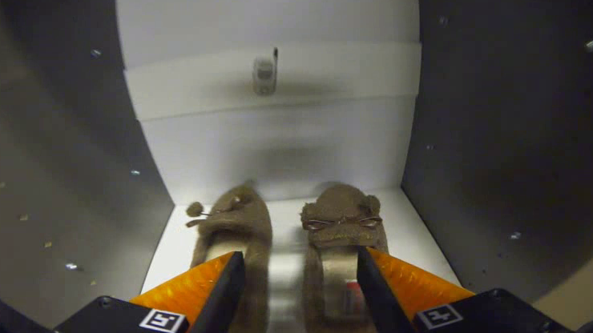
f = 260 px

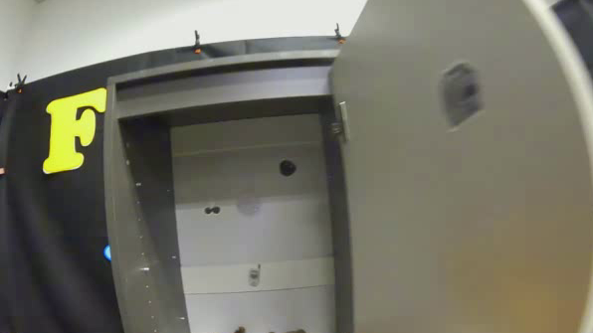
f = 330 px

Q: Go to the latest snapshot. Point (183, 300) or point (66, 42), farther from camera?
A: point (66, 42)
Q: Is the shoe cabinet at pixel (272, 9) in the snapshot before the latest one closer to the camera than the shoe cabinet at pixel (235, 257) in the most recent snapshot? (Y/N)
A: Y
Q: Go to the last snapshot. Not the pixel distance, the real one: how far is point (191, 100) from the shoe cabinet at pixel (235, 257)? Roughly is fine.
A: 41cm
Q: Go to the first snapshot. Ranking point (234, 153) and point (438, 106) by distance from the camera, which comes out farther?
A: point (234, 153)
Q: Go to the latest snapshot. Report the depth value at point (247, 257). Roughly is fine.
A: 67cm
